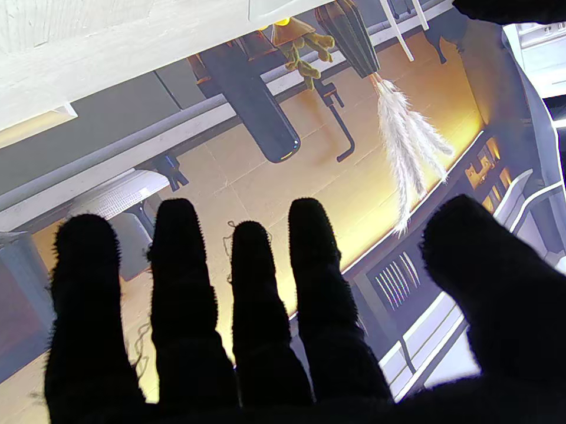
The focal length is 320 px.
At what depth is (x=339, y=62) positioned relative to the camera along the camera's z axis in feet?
2.273

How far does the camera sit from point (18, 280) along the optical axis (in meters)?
0.384

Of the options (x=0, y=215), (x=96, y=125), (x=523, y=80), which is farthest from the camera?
(x=523, y=80)

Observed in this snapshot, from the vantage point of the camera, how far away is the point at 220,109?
0.539 metres

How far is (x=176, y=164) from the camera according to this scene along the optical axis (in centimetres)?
49.2

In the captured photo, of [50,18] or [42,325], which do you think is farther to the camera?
[42,325]

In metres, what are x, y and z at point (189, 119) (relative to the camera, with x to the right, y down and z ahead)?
(-0.151, -0.150, 0.511)

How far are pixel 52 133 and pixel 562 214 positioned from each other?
1.456 m

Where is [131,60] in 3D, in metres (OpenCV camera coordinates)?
(-0.196, -0.196, 0.404)

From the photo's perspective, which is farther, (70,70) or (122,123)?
(122,123)

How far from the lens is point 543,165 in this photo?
1083 mm

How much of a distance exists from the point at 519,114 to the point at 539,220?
36.1cm

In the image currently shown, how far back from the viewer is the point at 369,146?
698 mm

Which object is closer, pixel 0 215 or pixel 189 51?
pixel 0 215

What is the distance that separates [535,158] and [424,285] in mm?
690

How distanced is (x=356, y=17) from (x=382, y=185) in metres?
0.397

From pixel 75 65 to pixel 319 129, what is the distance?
424mm

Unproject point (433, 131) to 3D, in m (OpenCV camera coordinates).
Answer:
(0.378, -0.205, 0.829)

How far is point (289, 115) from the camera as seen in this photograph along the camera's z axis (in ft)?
1.987

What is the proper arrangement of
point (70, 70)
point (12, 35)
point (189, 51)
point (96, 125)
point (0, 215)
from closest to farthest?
point (12, 35) → point (70, 70) → point (0, 215) → point (96, 125) → point (189, 51)

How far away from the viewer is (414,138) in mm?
782

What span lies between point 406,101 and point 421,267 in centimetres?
39.8

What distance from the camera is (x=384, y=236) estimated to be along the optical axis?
69.0cm
